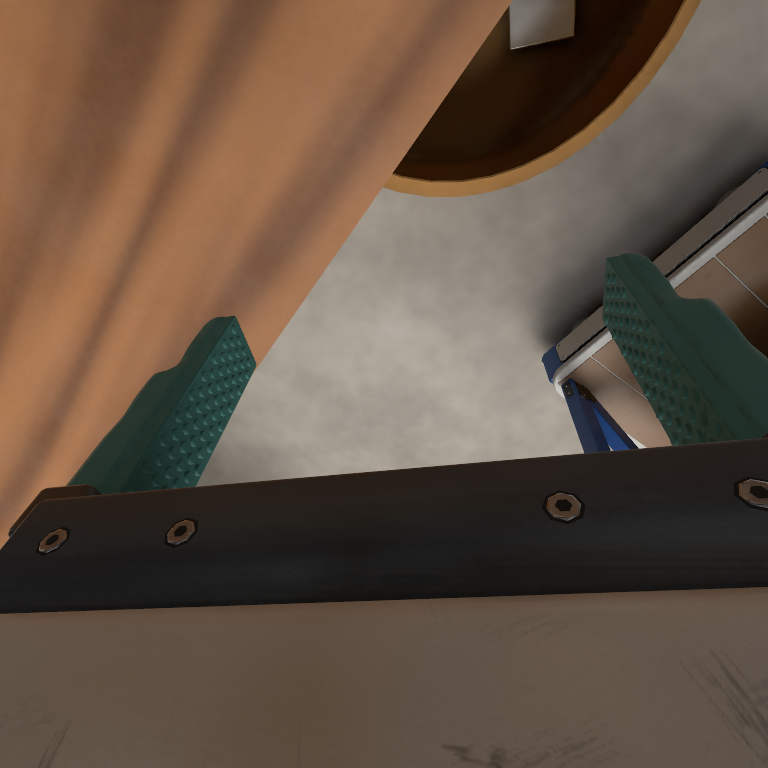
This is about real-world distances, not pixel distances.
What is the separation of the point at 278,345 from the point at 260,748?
1.174m

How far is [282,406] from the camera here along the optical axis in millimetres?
1302

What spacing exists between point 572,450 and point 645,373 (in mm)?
1298

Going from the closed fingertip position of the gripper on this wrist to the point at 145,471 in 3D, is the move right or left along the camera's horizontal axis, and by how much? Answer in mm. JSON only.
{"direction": "left", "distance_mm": 61}

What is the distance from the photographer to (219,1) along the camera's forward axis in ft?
0.630

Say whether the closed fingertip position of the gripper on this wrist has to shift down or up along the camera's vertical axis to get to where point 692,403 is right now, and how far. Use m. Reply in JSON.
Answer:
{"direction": "down", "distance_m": 0.025}

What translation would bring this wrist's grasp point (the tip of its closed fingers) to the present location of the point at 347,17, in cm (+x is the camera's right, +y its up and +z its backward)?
(-2.3, 12.3, -4.1)

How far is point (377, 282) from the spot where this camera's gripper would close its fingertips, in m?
0.935

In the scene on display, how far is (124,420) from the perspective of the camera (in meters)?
0.118

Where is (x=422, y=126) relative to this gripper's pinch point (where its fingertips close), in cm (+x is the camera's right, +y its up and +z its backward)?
(0.8, 9.2, -6.2)

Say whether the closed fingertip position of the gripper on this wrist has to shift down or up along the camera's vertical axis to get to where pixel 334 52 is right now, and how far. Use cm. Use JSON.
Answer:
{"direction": "up", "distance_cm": 11.5}

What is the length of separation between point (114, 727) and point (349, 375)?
1178mm

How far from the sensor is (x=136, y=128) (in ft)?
0.730

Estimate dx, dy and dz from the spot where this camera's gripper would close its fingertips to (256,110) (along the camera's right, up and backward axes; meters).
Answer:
(-0.065, 0.099, -0.063)

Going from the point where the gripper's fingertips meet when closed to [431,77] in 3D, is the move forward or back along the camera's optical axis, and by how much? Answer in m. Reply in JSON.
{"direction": "forward", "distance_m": 0.051}

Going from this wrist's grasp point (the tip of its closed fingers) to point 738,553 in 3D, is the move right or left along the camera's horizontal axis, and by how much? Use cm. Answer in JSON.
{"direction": "right", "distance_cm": 2.7}

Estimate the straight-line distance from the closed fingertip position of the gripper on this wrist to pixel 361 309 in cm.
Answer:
97.0

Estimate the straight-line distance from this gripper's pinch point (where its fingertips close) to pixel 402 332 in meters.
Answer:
0.990

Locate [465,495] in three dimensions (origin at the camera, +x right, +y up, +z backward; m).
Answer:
(0.010, -0.014, -0.062)

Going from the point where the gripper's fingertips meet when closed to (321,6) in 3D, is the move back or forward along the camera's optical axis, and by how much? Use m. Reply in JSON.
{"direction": "forward", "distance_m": 0.040}
